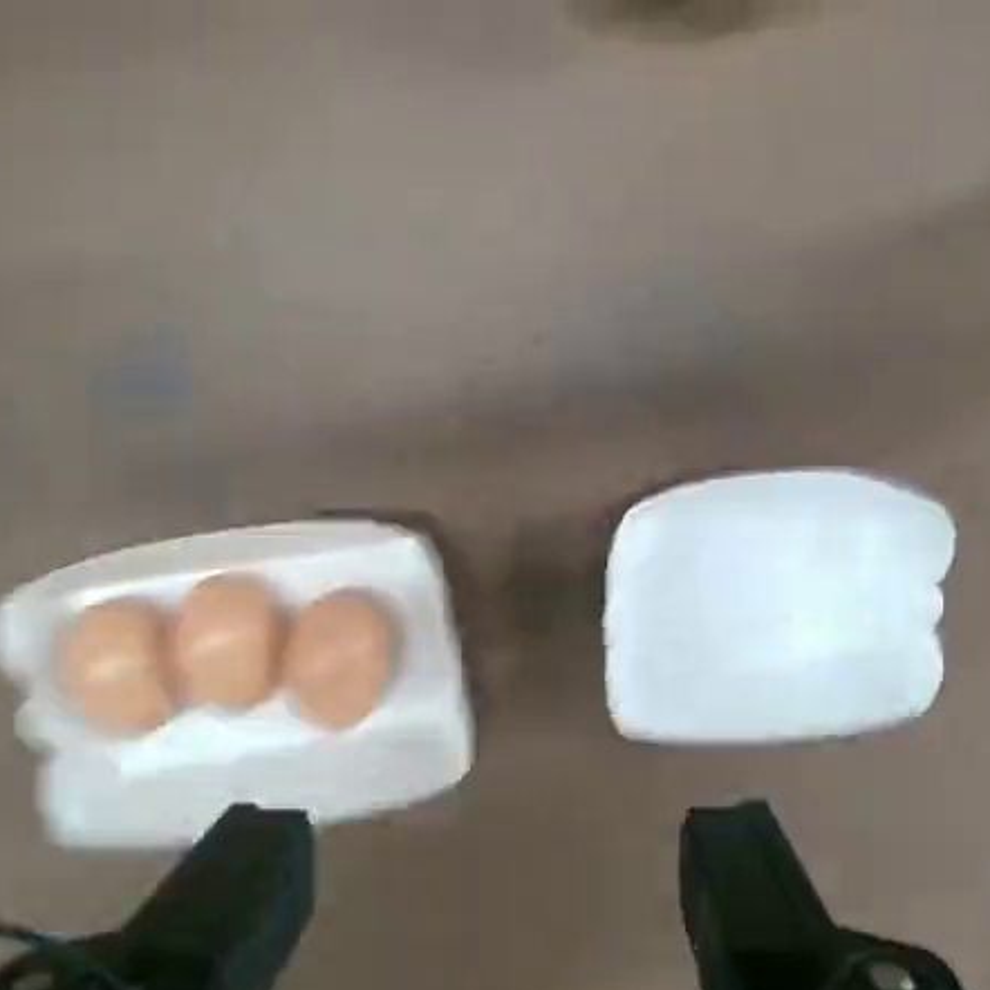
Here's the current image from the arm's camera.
The snack box @ (778, 603) is approximately 14.7 cm in width.
The egg box @ (229, 670) is at a depth of 33.8 cm.
Relative to the camera, the snack box @ (778, 603) sits at a depth of 36.6 cm.
